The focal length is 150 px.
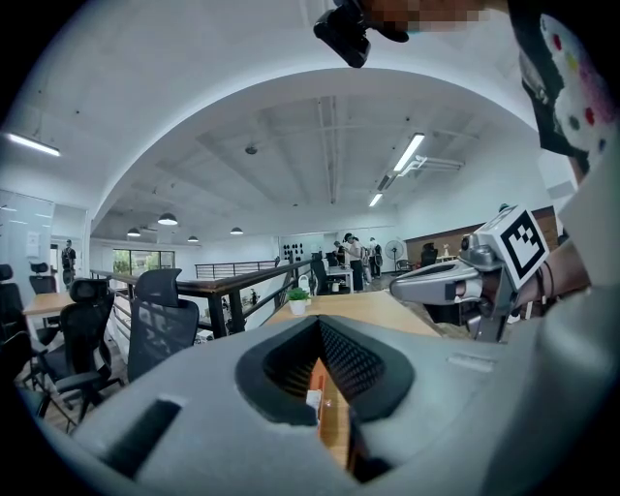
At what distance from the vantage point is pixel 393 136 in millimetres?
2431

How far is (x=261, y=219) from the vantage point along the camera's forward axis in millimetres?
5939

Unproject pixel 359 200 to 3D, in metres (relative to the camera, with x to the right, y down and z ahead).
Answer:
(1.984, -1.902, 5.837)

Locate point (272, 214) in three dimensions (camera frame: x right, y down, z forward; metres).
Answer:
(-1.689, -1.293, 5.963)

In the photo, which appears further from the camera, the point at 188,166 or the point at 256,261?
the point at 256,261

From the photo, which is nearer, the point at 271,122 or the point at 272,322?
the point at 272,322

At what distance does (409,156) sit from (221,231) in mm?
6992

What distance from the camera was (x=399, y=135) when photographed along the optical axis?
236.4cm

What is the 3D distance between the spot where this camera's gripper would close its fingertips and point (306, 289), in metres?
0.931

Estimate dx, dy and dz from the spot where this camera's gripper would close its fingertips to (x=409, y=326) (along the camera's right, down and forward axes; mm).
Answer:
(427, 317, 427)

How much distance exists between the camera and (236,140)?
2622 mm

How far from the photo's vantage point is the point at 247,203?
583.2 centimetres

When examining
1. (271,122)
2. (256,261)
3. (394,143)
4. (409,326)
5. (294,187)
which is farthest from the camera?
(256,261)

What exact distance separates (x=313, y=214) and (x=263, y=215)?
214.4 centimetres

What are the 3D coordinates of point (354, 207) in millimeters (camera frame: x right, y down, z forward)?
(1706, -1545, 5798)

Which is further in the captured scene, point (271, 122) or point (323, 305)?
point (271, 122)

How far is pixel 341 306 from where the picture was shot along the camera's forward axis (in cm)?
92.6

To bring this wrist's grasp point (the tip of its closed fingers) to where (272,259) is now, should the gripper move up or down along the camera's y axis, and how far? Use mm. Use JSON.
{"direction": "down", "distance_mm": 508}

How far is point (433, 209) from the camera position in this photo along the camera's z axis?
11.679 feet

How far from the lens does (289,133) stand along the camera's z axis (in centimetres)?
256.2

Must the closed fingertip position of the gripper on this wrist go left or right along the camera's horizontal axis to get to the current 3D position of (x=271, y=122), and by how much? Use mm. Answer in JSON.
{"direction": "left", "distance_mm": 795}

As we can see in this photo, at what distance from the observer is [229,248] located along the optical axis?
5.768m

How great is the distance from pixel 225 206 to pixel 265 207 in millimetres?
1748

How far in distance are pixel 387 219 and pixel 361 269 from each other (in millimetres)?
3516

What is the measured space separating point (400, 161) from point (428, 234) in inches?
106.21

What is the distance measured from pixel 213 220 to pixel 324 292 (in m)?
6.107

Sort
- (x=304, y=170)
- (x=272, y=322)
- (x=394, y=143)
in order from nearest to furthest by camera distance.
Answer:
(x=272, y=322) → (x=394, y=143) → (x=304, y=170)
